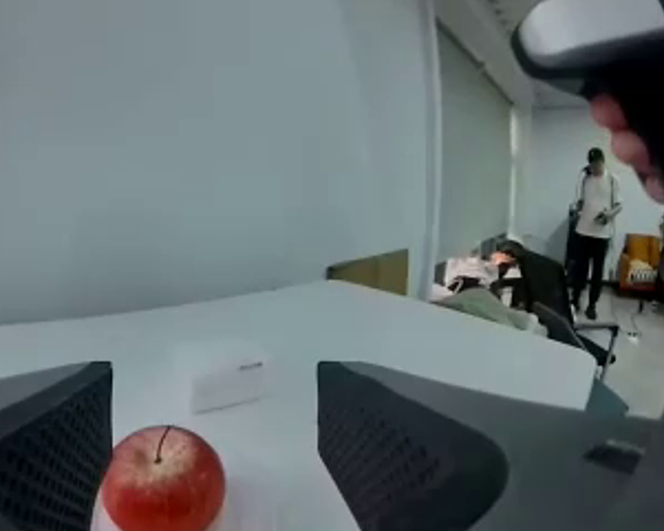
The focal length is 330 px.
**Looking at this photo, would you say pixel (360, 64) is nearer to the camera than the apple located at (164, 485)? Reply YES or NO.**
NO

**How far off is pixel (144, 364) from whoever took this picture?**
about 15.1 inches

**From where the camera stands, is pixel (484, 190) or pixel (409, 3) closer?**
pixel (409, 3)

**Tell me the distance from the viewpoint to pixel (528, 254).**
about 79.7 inches

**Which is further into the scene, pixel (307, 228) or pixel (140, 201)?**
pixel (307, 228)

